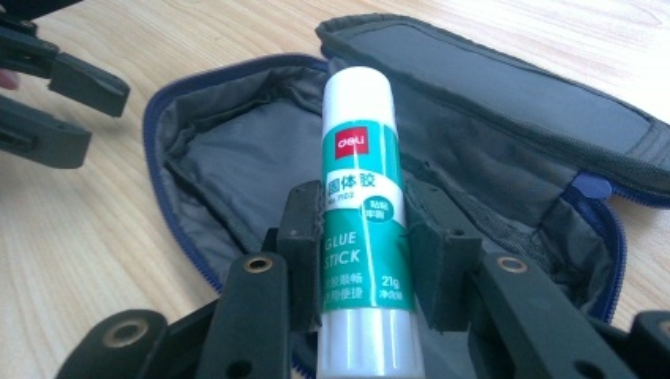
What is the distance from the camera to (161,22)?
322mm

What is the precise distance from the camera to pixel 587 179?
5.57 inches

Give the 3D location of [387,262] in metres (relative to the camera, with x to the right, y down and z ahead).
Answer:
(0.013, 0.018, 0.083)

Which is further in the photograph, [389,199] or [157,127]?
[157,127]

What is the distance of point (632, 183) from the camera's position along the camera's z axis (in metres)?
0.134

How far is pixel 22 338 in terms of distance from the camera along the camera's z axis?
0.156m

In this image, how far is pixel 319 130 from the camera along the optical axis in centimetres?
21.0

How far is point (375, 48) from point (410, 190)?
0.144 m

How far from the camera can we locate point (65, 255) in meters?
0.180

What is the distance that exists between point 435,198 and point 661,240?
15.4 cm

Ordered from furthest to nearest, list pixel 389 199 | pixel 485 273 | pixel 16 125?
pixel 16 125 → pixel 389 199 → pixel 485 273

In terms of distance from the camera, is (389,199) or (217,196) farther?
(217,196)

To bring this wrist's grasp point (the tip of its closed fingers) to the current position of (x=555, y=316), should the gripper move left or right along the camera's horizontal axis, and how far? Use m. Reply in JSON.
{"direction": "right", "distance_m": 0.026}

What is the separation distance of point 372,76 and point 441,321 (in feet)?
0.291

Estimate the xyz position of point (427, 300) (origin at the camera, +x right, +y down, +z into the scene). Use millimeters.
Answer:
(21, 26, 78)

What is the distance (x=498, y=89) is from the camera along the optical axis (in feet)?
0.603

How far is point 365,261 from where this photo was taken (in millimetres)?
82

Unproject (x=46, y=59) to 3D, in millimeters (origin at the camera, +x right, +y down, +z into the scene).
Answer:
(-166, -75, 197)

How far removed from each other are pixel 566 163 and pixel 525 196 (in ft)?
0.074

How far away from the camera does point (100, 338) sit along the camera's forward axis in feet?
0.176

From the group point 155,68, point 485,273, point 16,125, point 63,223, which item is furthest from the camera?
point 155,68

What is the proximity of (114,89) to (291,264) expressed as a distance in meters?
0.202

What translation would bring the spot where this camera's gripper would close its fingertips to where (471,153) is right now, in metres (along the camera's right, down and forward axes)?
(0.061, -0.024, 0.063)

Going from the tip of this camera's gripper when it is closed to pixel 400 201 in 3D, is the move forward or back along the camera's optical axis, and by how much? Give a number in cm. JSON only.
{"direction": "back", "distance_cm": 1.8}

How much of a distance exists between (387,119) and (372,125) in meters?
0.012

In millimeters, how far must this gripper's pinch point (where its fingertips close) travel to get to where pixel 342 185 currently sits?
21

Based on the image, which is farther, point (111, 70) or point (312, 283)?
point (111, 70)
